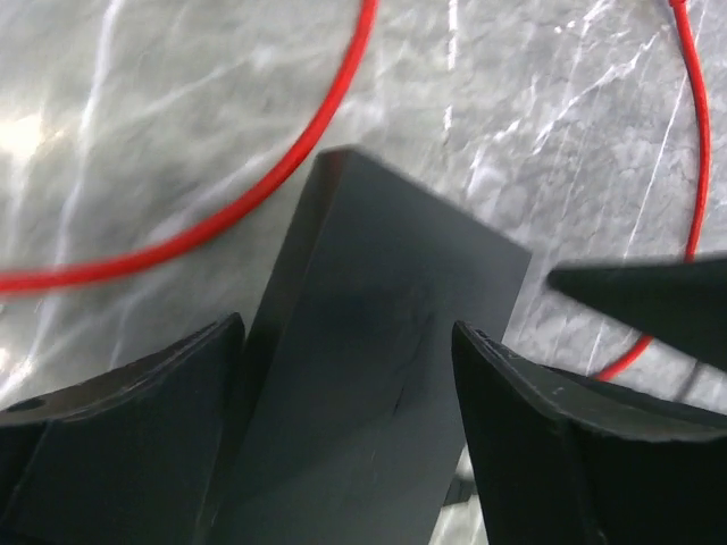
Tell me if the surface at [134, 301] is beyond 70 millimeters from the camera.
Yes.

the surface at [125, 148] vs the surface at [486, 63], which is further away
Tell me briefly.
The surface at [486, 63].

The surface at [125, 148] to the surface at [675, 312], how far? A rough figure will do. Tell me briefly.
Best guess: 176 millimeters.

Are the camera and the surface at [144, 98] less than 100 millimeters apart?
No.

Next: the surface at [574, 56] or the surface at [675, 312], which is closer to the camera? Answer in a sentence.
Pretty sure it's the surface at [675, 312].

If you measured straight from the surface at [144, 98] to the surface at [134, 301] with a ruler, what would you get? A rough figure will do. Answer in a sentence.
It's about 61 millimeters.

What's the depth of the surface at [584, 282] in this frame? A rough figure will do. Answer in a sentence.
It's 154 millimeters away.

